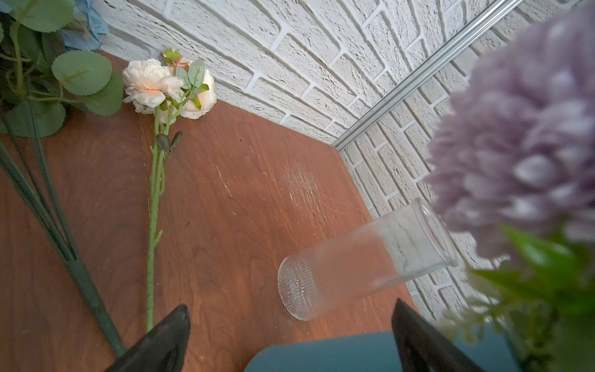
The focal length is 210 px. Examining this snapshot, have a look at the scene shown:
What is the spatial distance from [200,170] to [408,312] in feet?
0.944

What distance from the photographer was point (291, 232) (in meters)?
0.365

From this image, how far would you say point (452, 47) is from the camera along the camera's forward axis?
1.834 feet

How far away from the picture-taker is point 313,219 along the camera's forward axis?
0.431 m

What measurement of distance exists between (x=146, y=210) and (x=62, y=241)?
74mm

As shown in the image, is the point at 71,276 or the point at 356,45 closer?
the point at 71,276

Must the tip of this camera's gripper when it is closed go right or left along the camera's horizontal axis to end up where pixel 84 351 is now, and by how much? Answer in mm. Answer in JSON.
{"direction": "left", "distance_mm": 149}

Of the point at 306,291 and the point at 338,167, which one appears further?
the point at 338,167

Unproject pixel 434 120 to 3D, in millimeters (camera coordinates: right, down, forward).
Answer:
(410, -199, 600)

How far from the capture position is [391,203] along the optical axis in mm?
672

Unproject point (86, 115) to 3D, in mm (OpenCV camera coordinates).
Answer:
(-226, -81, 228)

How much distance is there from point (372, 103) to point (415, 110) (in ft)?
0.419

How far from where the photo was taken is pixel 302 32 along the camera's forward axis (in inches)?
15.80

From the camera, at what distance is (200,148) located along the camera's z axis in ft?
1.040

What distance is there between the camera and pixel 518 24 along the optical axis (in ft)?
1.619

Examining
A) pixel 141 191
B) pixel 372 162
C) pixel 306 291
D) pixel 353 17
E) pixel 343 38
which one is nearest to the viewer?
pixel 141 191

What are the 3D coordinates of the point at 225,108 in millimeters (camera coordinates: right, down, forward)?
(-131, -156, 409)

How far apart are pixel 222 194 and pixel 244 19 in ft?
0.903

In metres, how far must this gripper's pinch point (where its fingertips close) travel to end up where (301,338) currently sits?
0.221

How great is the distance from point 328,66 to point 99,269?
1.728 feet

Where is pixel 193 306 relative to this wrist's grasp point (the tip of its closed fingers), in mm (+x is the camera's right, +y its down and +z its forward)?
(-98, 54, 115)

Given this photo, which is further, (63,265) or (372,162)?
(372,162)

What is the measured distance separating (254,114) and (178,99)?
211 millimetres

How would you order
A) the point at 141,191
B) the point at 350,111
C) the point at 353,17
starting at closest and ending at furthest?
the point at 141,191, the point at 353,17, the point at 350,111

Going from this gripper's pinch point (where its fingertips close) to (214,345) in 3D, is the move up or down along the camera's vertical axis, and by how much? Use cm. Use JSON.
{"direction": "down", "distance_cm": 8.8}

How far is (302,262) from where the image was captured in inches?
11.06

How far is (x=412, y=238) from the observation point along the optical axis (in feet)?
0.654
